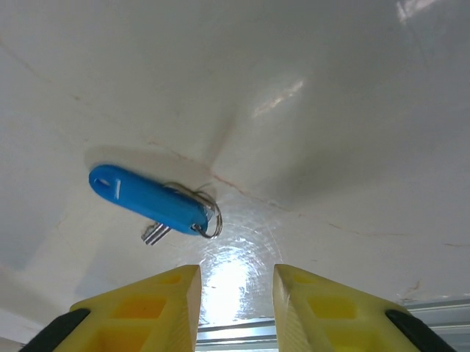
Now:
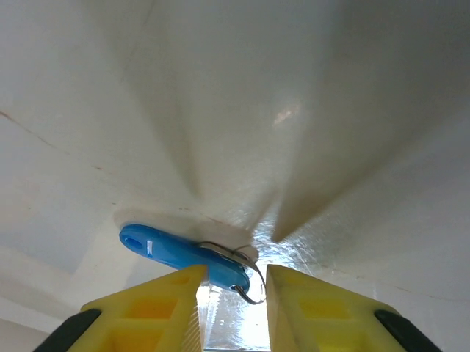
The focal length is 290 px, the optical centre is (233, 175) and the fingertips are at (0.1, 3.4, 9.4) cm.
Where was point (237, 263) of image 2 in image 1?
[198, 203]
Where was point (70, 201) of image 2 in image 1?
[43, 138]
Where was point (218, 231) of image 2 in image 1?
[181, 168]
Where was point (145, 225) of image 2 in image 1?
[115, 165]
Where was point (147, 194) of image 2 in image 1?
[120, 128]
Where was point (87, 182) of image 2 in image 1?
[64, 115]
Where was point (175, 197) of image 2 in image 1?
[145, 130]
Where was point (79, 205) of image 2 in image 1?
[52, 143]
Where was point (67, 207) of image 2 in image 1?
[39, 146]
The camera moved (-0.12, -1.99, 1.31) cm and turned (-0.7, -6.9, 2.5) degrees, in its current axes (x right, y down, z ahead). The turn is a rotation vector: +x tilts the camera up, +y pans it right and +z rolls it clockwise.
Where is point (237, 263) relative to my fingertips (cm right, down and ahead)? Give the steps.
In image 1: (198, 203)
Lens distortion: small
Without the rotation = (198, 203) rotated by (0.7, 6.9, -2.5) degrees = (234, 200)
Parallax in y = 200 - 263 = -63 px
Pixels from centre = 200 - 175 = 25 px
Depth = (focal length * move down - pixels from centre * move ahead) / parallax = (290 * (-1.99) - 25 * 1.31) / (-63) = (-577.1 - 32.75) / (-63) = -609.85 / (-63) = 9.7 cm
Right of the camera = (x - centre x) * depth / focal length = (237 - 233) * 9.7 / 290 = 0.1 cm
Down from the camera = (y - centre y) * depth / focal length = (263 - 175) * 9.7 / 290 = 2.9 cm
From the fingertips = (right, down, depth) - fingertips = (0.1, 2.9, 9.7) - (0.1, 3.4, 9.4) = (0.0, -0.5, 0.3) cm
If I closed now, would that point be between the fingertips? yes
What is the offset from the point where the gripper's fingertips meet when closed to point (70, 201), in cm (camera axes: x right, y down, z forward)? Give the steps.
In image 1: (43, 138)
Lens distortion: small
Without the rotation = (43, 138) rotated by (0.7, 6.9, -2.5) degrees = (88, 144)
Parallax in y = 144 - 201 = -57 px
Pixels from centre = 144 - 175 = -31 px
Depth = (focal length * move down - pixels from centre * move ahead) / parallax = (290 * (-1.99) - (-31) * 1.31) / (-57) = (-577.1 - (-40.61)) / (-57) = -536.49 / (-57) = 9.4 cm
Right of the camera = (x - centre x) * depth / focal length = (70 - 233) * 9.4 / 290 = -5.3 cm
Down from the camera = (y - centre y) * depth / focal length = (201 - 175) * 9.4 / 290 = 0.8 cm
From the fingertips = (right, down, depth) - fingertips = (-5.3, 0.8, 9.4) - (0.1, 3.4, 9.4) = (-5.4, -2.6, 0.0) cm
If I closed now, would that point be between the fingertips? no
